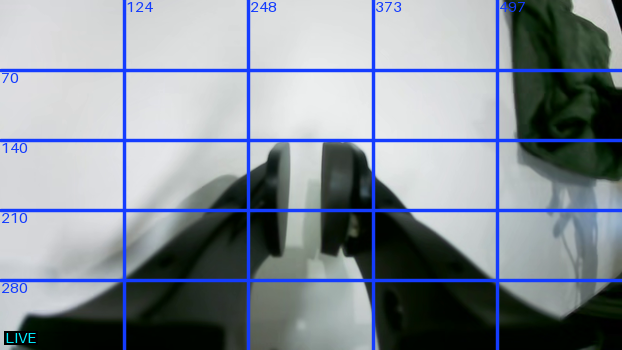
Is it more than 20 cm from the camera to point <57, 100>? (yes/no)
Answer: no
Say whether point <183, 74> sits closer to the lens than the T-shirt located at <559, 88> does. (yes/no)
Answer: yes
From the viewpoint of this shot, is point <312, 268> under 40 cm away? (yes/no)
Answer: yes
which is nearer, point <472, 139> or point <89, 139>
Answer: Point <89, 139> is nearer the lens.
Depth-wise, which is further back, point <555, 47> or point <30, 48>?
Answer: Point <555, 47> is deeper.
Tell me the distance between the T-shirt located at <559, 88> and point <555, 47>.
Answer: ~4.2 cm
